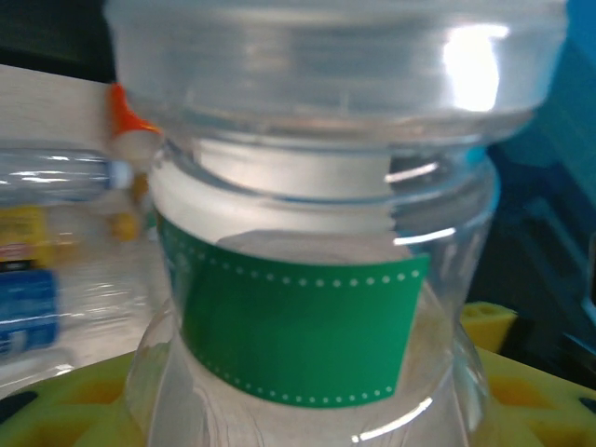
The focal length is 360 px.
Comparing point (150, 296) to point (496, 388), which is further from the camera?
point (150, 296)

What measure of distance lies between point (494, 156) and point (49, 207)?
2.307ft

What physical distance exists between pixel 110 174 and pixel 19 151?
0.080 metres

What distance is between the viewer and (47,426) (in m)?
0.054

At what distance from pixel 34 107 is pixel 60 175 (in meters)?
0.129

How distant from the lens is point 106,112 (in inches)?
18.53

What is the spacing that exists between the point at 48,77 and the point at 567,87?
30.35 inches

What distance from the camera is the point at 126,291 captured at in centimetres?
37.3

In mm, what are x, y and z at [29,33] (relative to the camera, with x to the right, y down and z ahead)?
(-312, -219, 417)

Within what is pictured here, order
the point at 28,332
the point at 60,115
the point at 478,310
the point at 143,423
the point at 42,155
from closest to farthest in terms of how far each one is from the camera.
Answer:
the point at 143,423, the point at 478,310, the point at 28,332, the point at 42,155, the point at 60,115

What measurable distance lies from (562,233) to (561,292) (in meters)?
0.103

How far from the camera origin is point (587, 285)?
0.590 m

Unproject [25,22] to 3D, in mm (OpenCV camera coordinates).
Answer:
(-307, -226, 406)

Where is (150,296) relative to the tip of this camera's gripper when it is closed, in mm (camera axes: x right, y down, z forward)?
(-159, 44, 292)

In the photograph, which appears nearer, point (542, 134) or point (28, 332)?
point (28, 332)

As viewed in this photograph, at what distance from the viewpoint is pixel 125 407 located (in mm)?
59

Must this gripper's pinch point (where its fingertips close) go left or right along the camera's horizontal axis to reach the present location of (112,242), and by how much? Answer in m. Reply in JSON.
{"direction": "left", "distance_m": 0.187}

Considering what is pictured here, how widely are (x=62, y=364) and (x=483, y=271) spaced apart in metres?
0.693

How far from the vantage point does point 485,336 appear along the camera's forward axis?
0.674ft

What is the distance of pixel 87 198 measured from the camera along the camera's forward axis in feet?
1.233

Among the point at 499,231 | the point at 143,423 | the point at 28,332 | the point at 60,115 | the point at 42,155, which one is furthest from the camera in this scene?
the point at 499,231

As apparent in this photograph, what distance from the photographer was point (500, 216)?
680 millimetres

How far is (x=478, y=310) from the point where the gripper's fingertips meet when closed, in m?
0.164

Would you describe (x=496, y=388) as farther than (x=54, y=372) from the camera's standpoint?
No

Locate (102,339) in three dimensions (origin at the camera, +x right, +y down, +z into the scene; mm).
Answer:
(-184, 110, 338)

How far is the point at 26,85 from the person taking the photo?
0.422 meters

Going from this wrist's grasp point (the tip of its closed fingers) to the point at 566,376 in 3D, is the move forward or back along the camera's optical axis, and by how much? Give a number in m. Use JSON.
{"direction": "forward", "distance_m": 0.109}
